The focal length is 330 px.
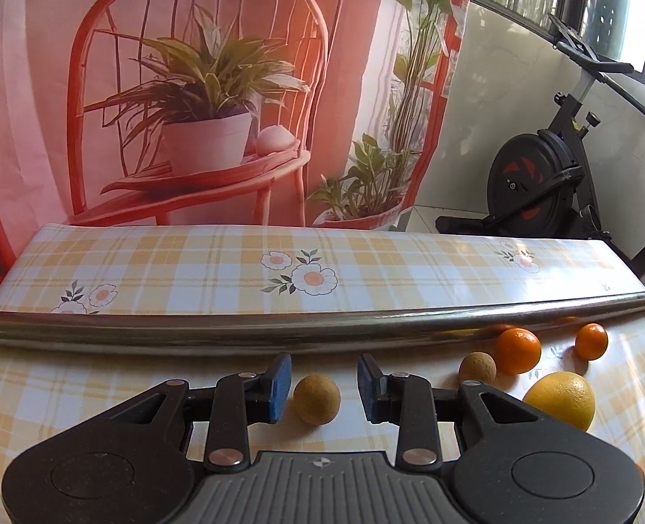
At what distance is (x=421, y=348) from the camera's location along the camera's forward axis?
0.759 feet

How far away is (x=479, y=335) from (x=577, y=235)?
850 millimetres

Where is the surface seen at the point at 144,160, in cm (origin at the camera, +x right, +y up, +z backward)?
(-24.0, 14.1, -38.6)

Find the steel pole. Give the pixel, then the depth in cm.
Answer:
(241, 332), 19.3 cm

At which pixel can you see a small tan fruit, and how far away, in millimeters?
[317,399], 168 millimeters

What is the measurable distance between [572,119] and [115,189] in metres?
1.31

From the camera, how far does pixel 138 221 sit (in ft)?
1.39

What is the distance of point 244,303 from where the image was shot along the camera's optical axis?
246 mm

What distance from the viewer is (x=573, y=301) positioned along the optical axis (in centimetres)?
25.6

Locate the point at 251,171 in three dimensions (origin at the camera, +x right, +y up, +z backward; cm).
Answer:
(-11.5, 14.9, -51.6)

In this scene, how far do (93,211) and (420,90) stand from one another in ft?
2.44

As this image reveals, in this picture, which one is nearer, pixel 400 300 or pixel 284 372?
pixel 284 372

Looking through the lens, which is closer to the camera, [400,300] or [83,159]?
[400,300]

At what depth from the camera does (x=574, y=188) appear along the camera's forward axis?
87.4 cm

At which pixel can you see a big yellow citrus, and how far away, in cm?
[559,400], 14.9 cm

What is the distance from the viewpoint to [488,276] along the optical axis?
32.0 centimetres

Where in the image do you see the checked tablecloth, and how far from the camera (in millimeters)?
(153, 266), 265 millimeters

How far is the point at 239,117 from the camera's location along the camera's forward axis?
0.45m

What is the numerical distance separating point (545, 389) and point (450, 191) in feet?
4.62

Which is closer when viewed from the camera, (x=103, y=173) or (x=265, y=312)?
(x=265, y=312)

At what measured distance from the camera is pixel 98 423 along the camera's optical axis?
0.06 m
